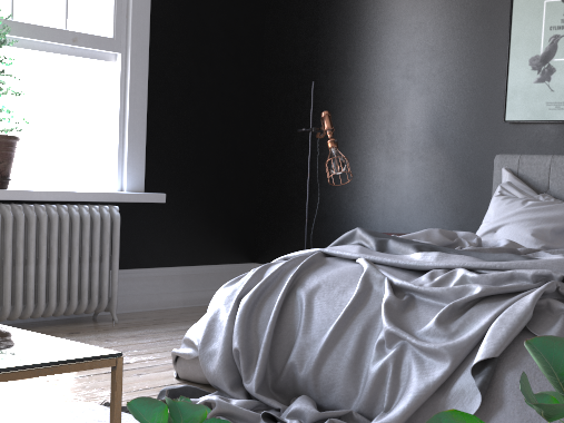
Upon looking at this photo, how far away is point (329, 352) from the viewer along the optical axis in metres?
4.31

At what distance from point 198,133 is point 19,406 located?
3.93 meters

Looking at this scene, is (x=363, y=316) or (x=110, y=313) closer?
(x=363, y=316)

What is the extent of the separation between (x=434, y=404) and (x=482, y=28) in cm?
385

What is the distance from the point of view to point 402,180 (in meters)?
7.51

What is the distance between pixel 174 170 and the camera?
25.4 feet

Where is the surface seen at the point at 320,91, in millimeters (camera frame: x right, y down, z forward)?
(313, -961, 8031)

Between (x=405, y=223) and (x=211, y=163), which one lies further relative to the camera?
(x=211, y=163)

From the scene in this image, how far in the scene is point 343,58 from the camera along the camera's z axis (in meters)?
7.89

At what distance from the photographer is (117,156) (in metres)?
7.17

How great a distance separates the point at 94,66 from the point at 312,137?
183cm

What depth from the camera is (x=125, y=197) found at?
7.00m

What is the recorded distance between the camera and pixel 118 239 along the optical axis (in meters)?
6.85

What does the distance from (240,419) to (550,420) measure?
3.87 m

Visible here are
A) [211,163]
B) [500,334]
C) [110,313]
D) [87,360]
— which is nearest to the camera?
[87,360]

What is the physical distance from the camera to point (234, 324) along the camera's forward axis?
4605mm

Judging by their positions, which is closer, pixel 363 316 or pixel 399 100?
pixel 363 316

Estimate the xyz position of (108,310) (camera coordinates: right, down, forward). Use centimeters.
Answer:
(-122, 69, 689)

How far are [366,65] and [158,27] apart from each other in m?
1.62

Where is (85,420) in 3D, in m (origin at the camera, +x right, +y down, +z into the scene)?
(-0.83, 0.88, 4.11)

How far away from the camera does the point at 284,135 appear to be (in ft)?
27.2

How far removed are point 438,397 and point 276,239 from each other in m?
4.50

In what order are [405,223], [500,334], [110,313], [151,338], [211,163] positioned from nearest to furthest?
[500,334], [151,338], [110,313], [405,223], [211,163]
